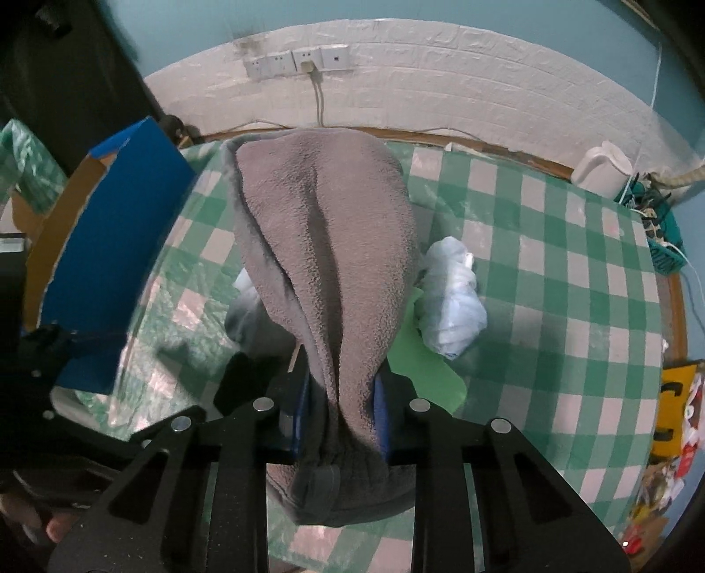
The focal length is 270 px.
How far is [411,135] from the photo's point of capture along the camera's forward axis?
2.438 feet

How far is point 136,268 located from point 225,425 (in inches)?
10.78

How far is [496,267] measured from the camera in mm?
213

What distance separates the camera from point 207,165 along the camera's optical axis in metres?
0.283

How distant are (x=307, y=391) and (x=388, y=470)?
0.183 feet

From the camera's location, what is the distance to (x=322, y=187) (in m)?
0.107

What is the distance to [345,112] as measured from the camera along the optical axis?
0.731 metres

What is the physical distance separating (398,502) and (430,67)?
811 mm

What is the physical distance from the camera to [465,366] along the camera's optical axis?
0.190 metres

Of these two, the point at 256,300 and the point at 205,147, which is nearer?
the point at 256,300

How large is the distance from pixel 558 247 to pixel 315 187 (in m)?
0.246

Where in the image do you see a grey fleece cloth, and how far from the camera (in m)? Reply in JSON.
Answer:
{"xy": [326, 247], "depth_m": 0.106}

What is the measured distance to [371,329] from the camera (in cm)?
9.9

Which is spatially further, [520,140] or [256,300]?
[520,140]

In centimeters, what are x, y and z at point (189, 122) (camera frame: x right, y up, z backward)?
(-63.3, 67.8, -85.4)

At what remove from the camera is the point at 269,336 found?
15.5 centimetres

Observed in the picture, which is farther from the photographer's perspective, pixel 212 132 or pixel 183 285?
pixel 212 132

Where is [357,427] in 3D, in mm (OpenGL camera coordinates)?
(7, -58, -101)
